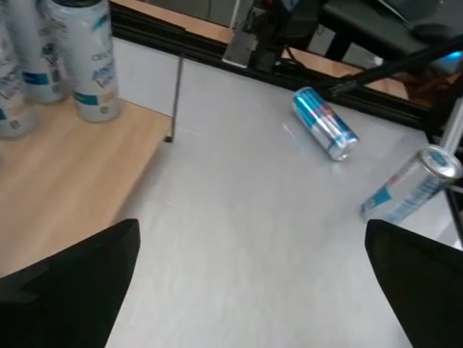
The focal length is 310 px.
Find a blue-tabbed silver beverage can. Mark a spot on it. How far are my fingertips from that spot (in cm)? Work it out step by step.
Where the fingertips would meet: pixel (250, 232), depth ~ 11.0 cm
Blue-tabbed silver beverage can: pixel (432, 169), depth ~ 36.6 cm
Forward = object depth - fingertip depth = 36.6 - 11.0 = 25.6 cm
Right of the fingertips ~ 23.9 cm
Down from the fingertips ~ -2.8 cm
Distance = sqrt(forward**2 + right**2 + down**2) = sqrt(25.6**2 + 23.9**2 + (-2.8)**2) = 35.1 cm
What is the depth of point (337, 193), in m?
0.487
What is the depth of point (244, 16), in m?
0.832
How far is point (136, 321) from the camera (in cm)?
32.0
